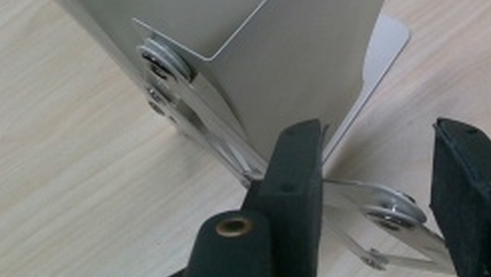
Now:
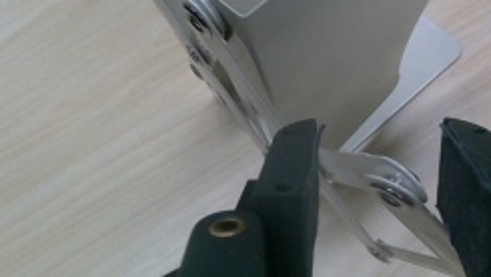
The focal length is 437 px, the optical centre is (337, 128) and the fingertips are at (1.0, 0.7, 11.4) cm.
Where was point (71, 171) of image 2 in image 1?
[18, 209]
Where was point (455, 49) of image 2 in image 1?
[405, 34]
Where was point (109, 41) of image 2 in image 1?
[50, 70]
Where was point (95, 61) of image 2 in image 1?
[36, 92]
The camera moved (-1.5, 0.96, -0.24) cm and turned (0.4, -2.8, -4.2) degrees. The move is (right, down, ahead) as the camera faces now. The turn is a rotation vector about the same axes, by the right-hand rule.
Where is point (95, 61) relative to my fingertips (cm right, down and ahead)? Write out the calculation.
Match in image 1: (36, 92)
Lens distortion: small
Without the rotation = (36, 92) rotated by (-0.4, 2.8, 4.2) degrees = (70, 76)
Parallax in x = 70 - 95 = -25 px
Pixels from centre = 70 - 337 = -267 px
Depth = (focal length * move right - pixels from centre * move ahead) / parallax = (437 * (-1.5) - (-267) * (-0.24)) / (-25) = (-655.5 - 64.08) / (-25) = -719.58 / (-25) = 28.8 cm
Right of the camera: about -16.1 cm
Down from the camera: about -4.5 cm
From the fingertips = (right, down, depth) - fingertips = (-16.1, -4.5, 28.8) - (1.0, 0.7, 11.4) = (-17.1, -5.2, 17.4) cm
Between the fingers? no
